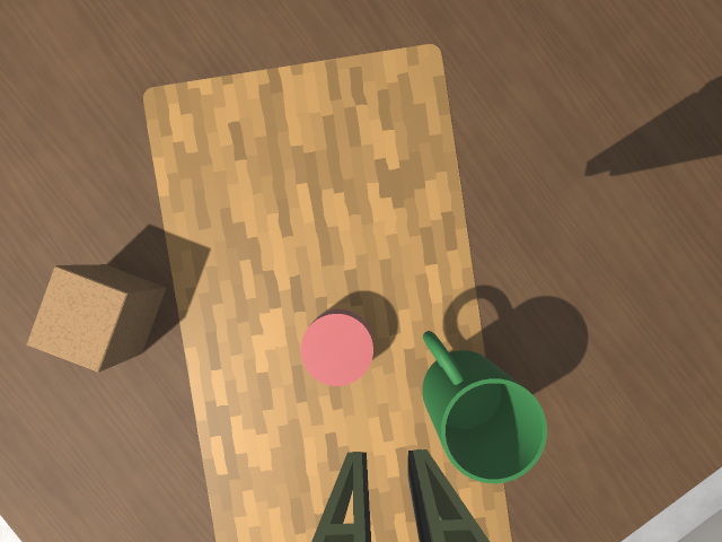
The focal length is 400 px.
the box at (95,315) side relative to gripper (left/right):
left
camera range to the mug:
355 mm
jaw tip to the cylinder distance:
201 mm
